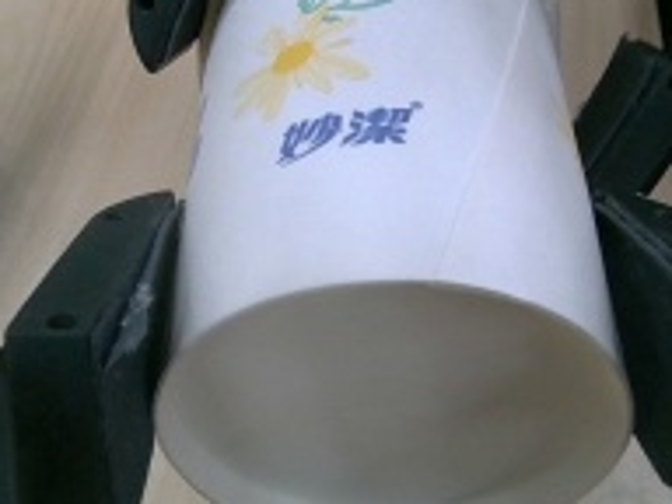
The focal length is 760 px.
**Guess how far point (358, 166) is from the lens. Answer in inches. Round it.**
3 inches.

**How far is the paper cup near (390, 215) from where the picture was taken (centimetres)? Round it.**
7 centimetres.

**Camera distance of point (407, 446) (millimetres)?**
86 millimetres.

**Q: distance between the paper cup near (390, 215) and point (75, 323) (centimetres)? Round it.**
3 centimetres.

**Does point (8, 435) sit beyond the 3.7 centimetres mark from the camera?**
Yep.

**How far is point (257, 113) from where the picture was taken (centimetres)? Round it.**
8 centimetres.

